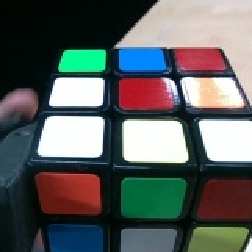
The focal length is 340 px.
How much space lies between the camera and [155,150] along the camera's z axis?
8.1 cm

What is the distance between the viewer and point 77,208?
8.4 cm

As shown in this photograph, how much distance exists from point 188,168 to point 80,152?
25 mm

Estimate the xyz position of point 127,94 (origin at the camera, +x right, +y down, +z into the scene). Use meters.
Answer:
(0.000, -0.009, 0.096)

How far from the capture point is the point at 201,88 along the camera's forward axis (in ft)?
0.327

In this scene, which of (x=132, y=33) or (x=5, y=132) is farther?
(x=132, y=33)

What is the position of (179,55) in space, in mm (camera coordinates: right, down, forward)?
(19, -26, 125)

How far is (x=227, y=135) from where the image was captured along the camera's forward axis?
8.6 cm

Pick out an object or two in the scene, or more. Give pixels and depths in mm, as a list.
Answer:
- cube (152, 166): 77 mm

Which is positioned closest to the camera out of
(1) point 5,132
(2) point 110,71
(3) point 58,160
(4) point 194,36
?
(3) point 58,160

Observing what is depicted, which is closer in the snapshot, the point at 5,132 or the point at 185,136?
the point at 185,136

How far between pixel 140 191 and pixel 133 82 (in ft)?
0.122

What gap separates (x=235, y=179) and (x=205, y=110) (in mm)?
21

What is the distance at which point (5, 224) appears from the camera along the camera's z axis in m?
0.069

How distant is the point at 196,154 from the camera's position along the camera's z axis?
8.1cm

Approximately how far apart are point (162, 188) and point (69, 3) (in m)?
0.987

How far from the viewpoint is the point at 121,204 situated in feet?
0.271

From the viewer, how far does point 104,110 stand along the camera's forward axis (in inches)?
3.58
